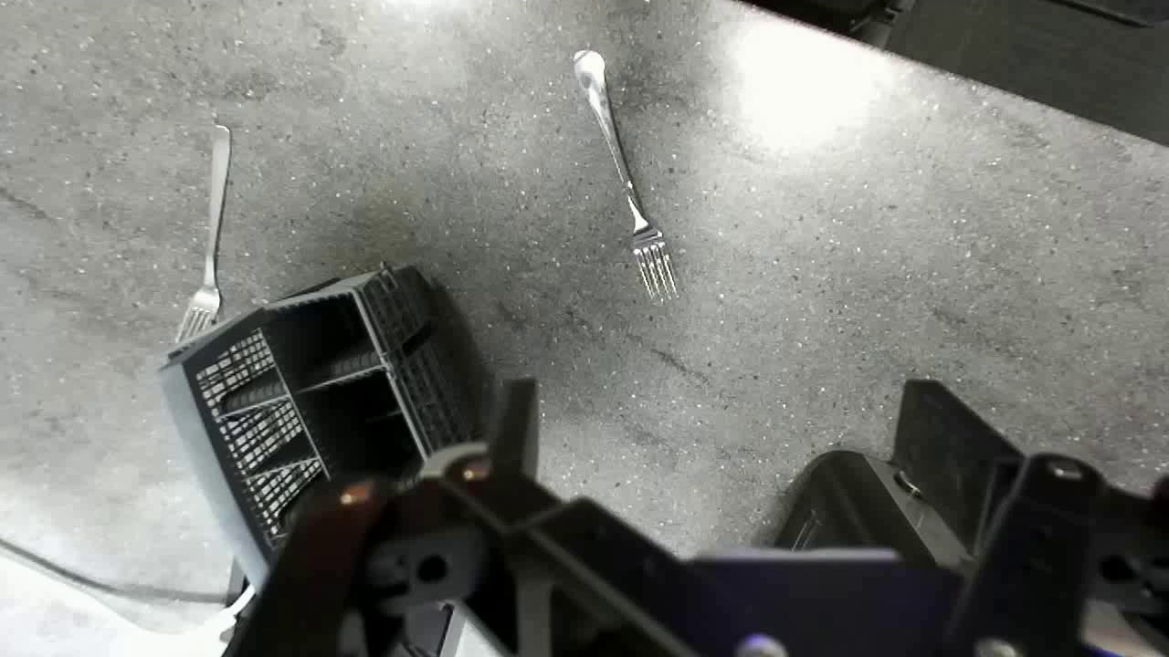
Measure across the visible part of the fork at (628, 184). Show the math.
Physical size ≈ 20.2 cm
Edge pixels: (584, 51), (666, 298)
Size in pixels = √((666 − 584)² + (298 − 51)²) = 260 px
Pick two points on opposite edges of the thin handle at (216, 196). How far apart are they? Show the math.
Physical size ≈ 13.4 cm
Edge pixels: (209, 284), (223, 125)
Size in pixels = √((223 − 209)² + (284 − 125)²) = 160 px
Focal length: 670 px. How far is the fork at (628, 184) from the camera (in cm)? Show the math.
Depth = focal length × physical size ÷ size in pixels = 670 × 20.2 ÷ 260 = 52.1 cm
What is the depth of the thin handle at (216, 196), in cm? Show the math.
Depth = focal length × physical size ÷ size in pixels = 670 × 13.4 ÷ 160 = 56.1 cm
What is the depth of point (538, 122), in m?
0.52
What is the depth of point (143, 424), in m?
0.62
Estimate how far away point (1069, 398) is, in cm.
55.1
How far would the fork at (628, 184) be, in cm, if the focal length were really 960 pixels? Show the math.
Depth = focal length × physical size ÷ size in pixels = 960 × 20.2 ÷ 260 = 74.6 cm
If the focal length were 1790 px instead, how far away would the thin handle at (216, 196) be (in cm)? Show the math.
Depth = focal length × physical size ÷ size in pixels = 1790 × 13.4 ÷ 160 = 149.9 cm
